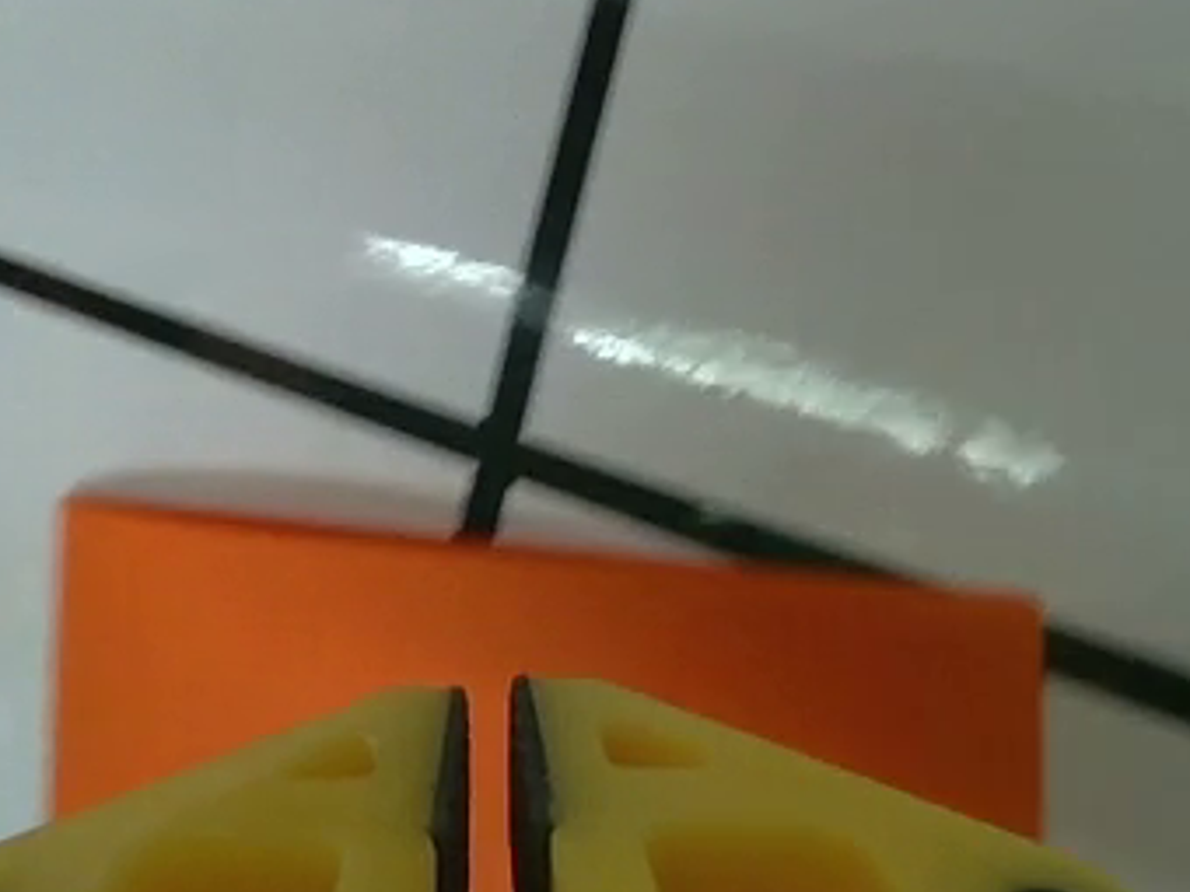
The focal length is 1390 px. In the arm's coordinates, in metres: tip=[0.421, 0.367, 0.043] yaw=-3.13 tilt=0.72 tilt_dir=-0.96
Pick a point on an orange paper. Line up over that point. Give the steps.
Orange paper: at (222, 617)
Spot straight below the gripper: (626, 681)
Gap right in the image ≈ -0.042 m
Gap up in the image ≈ 0.003 m
Image right, in the arm's axes = (cos(yaw), sin(yaw)) = (cos(-3.13), sin(-3.13)) = (-1.000, -0.012)
Image up, in the arm's axes = (-sin(yaw), cos(yaw)) = (0.012, -1.000)
Move = gap right × image right + gap up × image up = -0.042 × (-1.000, -0.012) + 0.003 × (0.012, -1.000) = (0.042, -0.002) m
Target = tip + move = (0.421, 0.367) + (0.042, -0.002) = (0.463, 0.365) m
Distance to move = √(0.042² + (-0.002)²) = 0.042 m
Lined up before the move (within 0.02 m)? 0.042 ≥ 0.02, so no
